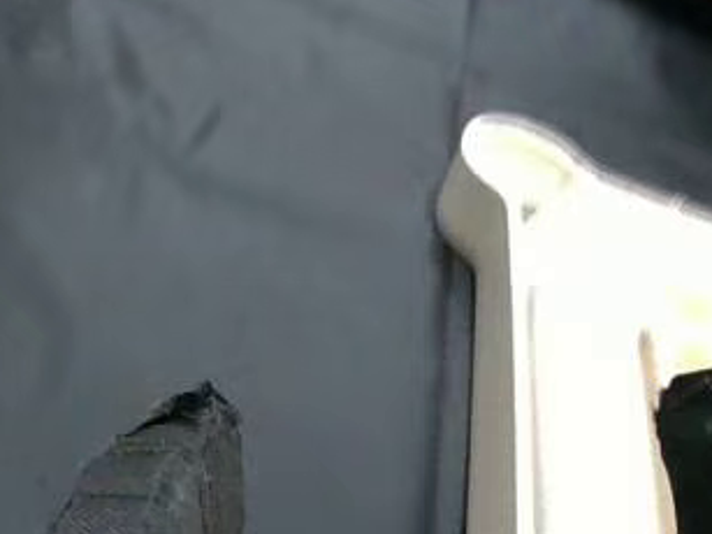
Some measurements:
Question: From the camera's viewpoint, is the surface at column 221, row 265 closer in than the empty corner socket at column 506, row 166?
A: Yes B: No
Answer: A

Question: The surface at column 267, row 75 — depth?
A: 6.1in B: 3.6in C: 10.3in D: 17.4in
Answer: D

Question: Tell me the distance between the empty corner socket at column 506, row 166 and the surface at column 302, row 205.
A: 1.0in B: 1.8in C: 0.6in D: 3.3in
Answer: D

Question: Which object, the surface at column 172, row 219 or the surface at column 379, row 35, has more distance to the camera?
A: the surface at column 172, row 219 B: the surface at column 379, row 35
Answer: B

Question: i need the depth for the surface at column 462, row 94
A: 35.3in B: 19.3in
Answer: B

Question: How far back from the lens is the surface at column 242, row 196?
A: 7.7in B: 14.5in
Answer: B

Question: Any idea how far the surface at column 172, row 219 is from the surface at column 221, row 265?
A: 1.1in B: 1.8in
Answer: A

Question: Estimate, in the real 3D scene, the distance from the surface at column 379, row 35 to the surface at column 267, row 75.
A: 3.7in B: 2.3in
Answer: A

